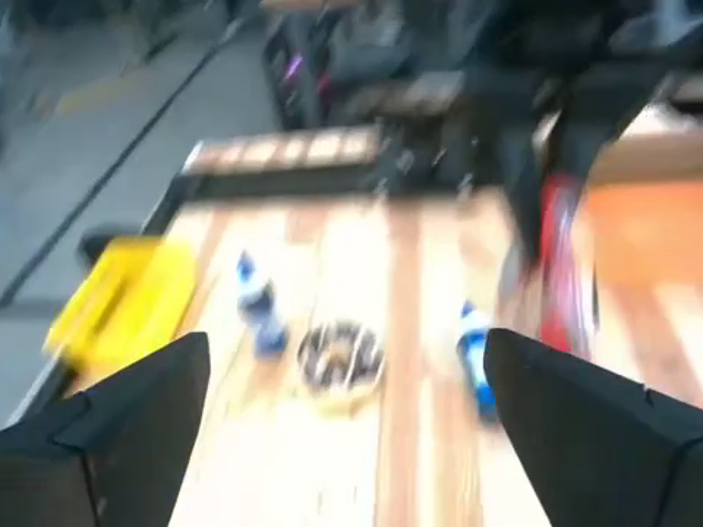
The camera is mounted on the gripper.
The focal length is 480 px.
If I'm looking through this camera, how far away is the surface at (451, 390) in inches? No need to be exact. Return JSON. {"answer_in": 17}
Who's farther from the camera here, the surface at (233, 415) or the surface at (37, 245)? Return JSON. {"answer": "surface at (37, 245)"}
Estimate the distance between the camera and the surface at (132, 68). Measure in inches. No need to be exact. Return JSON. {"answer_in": 165}
